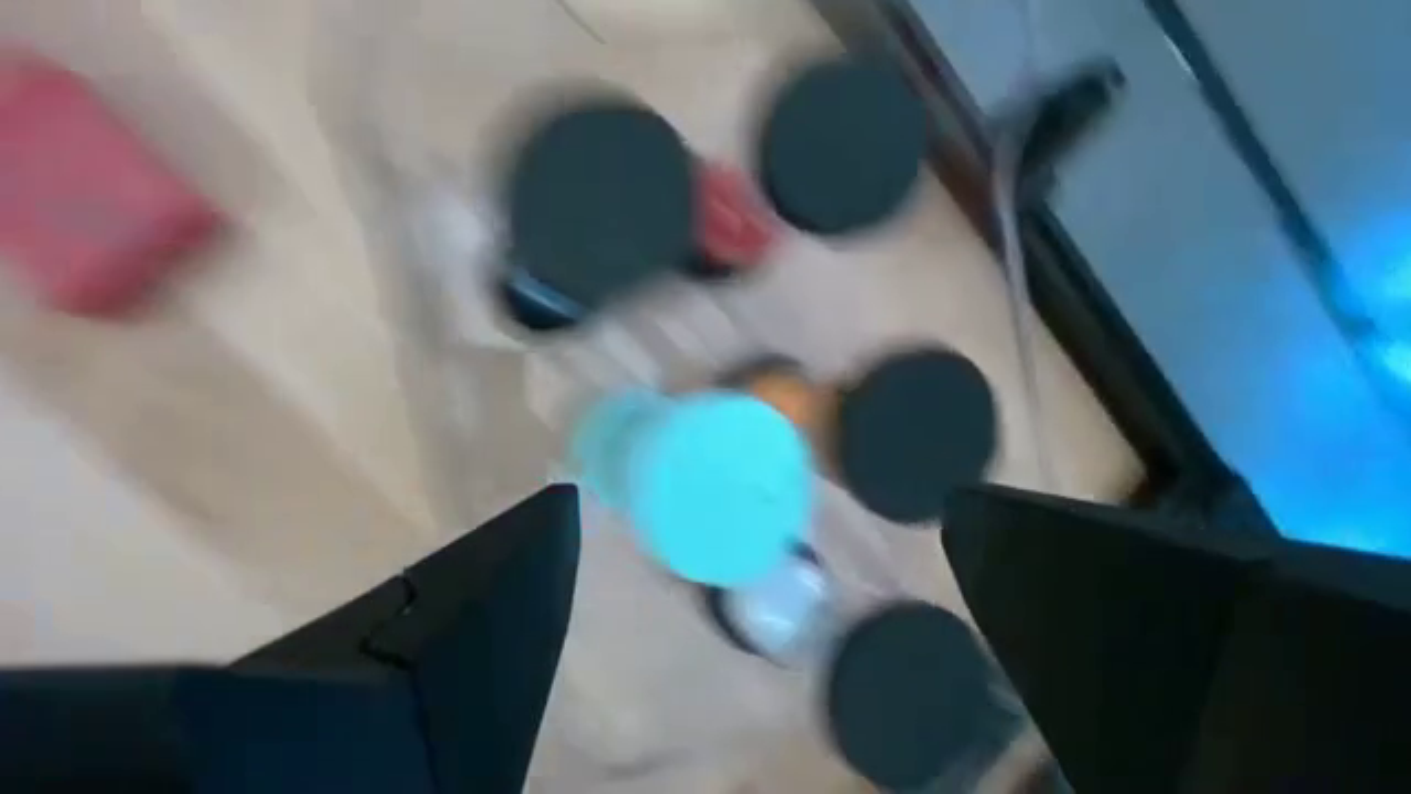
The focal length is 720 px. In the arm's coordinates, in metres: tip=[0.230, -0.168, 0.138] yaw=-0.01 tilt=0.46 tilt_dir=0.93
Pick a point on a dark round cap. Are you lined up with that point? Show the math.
Dark round cap: at (845, 124)
Spot straight below the gripper: (682, 482)
Gap right in the image ≈ 0.039 m
Gap up in the image ≈ 0.083 m
Image right, in the arm's axes = (cos(yaw), sin(yaw)) = (cos(-0.01), sin(-0.01)) = (1.000, -0.010)
Image up, in the arm's axes = (-sin(yaw), cos(yaw)) = (0.010, 1.000)
Move = gap right × image right + gap up × image up = 0.039 × (1.000, -0.010) + 0.083 × (0.010, 1.000) = (0.040, 0.083) m
Target = tip + move = (0.230, -0.168) + (0.040, 0.083) = (0.270, -0.085) m
Distance to move = √(0.040² + 0.083²) = 0.092 m
Lined up (within 0.02 m)? 0.092 ≥ 0.02, so no
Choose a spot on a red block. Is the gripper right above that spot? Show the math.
Red block: at (104, 219)
Spot straight below the gripper: (682, 482)
Gap right in the image ≈ -0.141 m
Gap up in the image ≈ 0.067 m
Image right, in the arm's axes = (cos(yaw), sin(yaw)) = (cos(-0.01), sin(-0.01)) = (1.000, -0.010)
Image up, in the arm's axes = (-sin(yaw), cos(yaw)) = (0.010, 1.000)
Move = gap right × image right + gap up × image up = -0.141 × (1.000, -0.010) + 0.067 × (0.010, 1.000) = (-0.140, 0.068) m
Target = tip + move = (0.230, -0.168) + (-0.140, 0.068) = (0.090, -0.100) m
Distance to move = √((-0.140)² + 0.068²) = 0.156 m
Lined up (within 0.02 m)? 0.156 ≥ 0.02, so no
